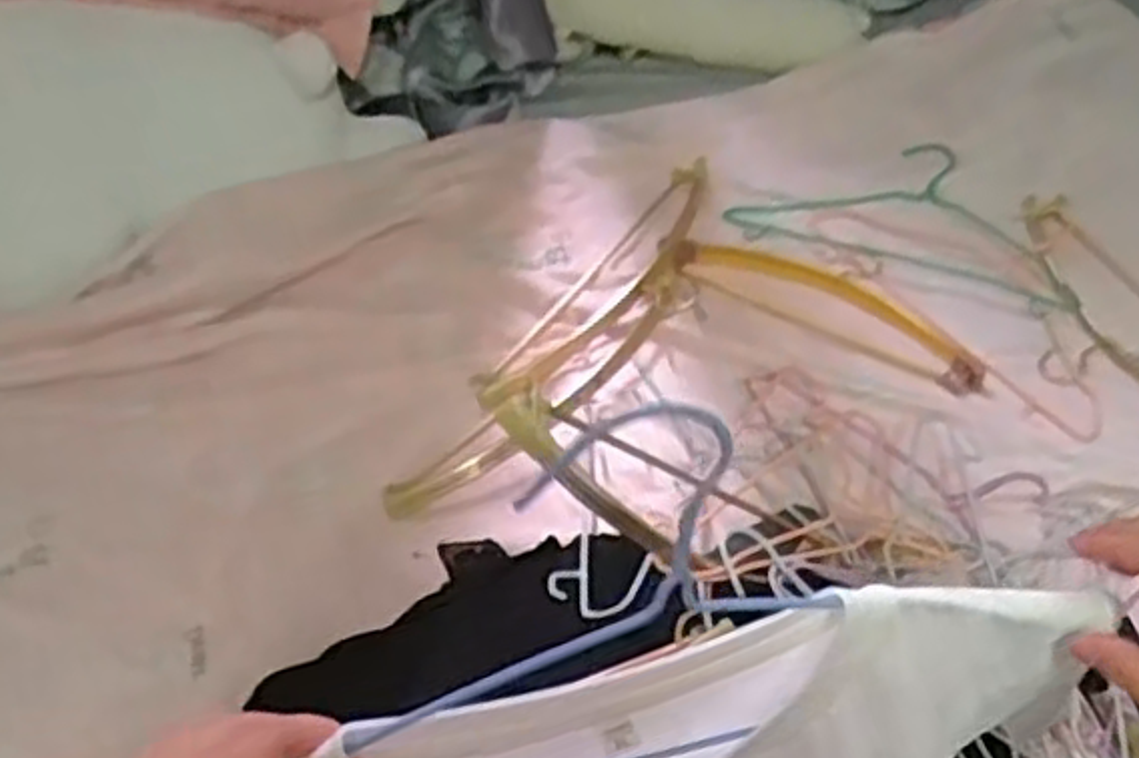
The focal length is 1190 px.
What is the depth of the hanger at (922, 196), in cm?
127.5
